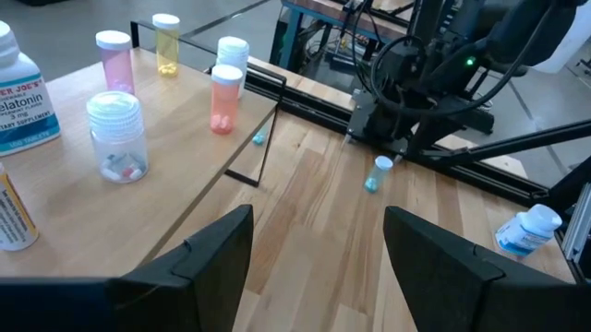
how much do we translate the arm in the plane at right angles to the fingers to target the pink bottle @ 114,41 left: 17.0 cm, up: 7.2 cm
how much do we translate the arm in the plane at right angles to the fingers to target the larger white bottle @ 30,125 left: 20.6 cm, up: 1.1 cm
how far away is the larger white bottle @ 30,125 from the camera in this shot 21.6 cm
